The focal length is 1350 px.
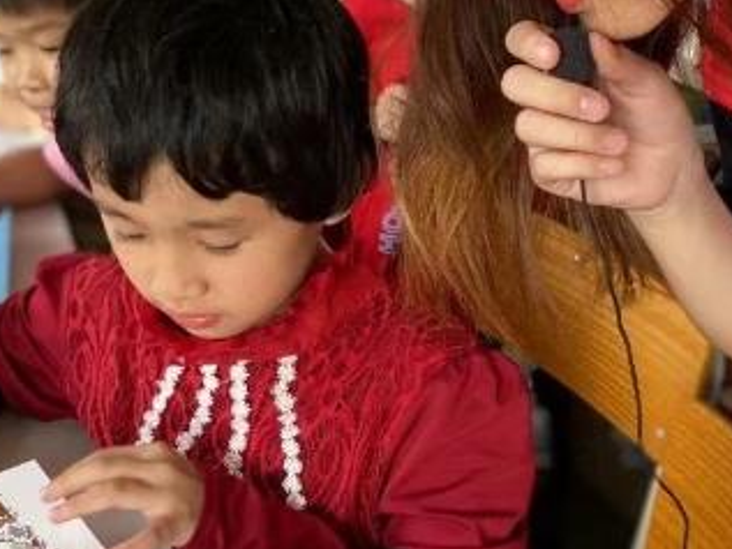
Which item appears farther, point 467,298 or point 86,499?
point 467,298

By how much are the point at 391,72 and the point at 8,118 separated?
0.60 m

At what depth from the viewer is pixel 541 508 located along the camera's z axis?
6.66 feet

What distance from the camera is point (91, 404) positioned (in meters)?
0.92

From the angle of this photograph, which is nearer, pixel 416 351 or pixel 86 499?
pixel 86 499

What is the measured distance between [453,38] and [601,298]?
23 cm

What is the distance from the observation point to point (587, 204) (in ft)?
2.87

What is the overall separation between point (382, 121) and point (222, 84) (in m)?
0.17

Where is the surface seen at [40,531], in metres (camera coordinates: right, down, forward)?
(-0.17, 0.14, 0.71)

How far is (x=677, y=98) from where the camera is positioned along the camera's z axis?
2.70ft

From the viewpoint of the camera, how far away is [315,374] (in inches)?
33.3

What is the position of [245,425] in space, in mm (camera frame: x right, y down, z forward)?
(-76, 95, 852)

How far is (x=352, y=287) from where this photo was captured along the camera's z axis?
86cm

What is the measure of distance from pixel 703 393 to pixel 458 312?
0.17 m

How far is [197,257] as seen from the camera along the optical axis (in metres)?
0.80

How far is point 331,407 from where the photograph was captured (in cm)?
84

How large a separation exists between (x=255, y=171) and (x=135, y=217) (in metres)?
0.08

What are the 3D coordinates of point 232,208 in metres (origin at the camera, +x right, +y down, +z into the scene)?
(-0.08, -0.04, 0.80)

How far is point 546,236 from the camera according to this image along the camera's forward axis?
1.00m

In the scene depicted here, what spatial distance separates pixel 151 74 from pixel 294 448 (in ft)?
0.81
